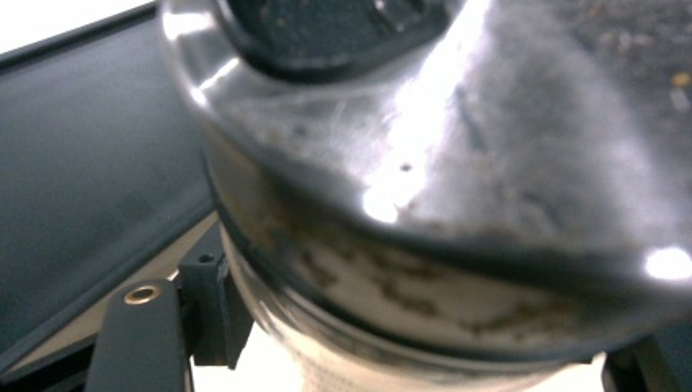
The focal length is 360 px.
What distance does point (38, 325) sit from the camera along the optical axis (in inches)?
6.32

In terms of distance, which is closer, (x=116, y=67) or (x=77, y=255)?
(x=77, y=255)

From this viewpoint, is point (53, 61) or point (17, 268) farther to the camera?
point (53, 61)

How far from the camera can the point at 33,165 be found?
8.18 inches

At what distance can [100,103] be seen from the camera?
243mm

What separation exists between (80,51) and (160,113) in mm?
94

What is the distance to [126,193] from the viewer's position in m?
0.21

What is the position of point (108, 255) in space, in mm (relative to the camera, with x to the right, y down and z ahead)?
(-124, 31, 183)

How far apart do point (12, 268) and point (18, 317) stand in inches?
1.06

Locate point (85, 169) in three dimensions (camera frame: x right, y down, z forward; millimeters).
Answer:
(-157, -16, 212)

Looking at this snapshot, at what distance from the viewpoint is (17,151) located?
21.2 centimetres

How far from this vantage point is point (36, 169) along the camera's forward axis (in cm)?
20.7

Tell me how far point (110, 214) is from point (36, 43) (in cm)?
17.4

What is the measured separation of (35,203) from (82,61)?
12.8 cm

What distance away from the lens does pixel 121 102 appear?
0.25 meters

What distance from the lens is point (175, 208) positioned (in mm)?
205

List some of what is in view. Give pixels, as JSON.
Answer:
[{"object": "shaker", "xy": [423, 188]}]

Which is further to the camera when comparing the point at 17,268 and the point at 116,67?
the point at 116,67
